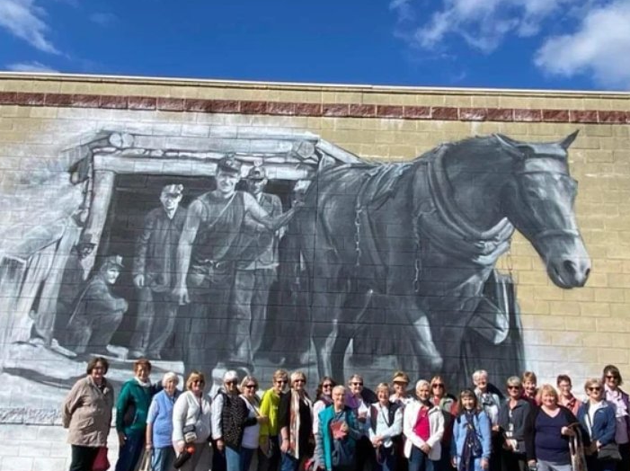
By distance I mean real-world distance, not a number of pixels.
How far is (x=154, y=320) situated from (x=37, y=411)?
1807 millimetres

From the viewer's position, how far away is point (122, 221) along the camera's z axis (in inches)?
313

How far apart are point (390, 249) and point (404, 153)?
1.46 metres

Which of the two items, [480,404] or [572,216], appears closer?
[480,404]

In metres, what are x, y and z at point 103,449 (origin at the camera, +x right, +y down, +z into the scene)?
(-2.41, 2.45, 6.47)

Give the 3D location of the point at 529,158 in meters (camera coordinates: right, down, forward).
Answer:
(3.09, -1.10, 8.15)

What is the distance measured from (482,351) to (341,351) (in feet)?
6.06

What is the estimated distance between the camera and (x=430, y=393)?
648 cm

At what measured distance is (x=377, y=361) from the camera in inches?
289

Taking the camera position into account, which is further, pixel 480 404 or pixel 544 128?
pixel 544 128

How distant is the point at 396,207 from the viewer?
796cm

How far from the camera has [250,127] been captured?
329 inches

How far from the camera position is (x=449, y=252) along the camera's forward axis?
7752 millimetres

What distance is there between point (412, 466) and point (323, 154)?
4.36m

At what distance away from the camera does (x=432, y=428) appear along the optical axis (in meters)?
6.06

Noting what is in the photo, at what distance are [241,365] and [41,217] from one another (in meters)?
3.48

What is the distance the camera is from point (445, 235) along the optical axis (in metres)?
7.83

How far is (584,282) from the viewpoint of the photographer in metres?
7.61

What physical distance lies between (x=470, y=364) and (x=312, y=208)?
2.97m

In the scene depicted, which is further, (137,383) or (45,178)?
(45,178)

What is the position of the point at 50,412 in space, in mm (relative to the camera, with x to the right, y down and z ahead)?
(-3343, 2238, 7222)
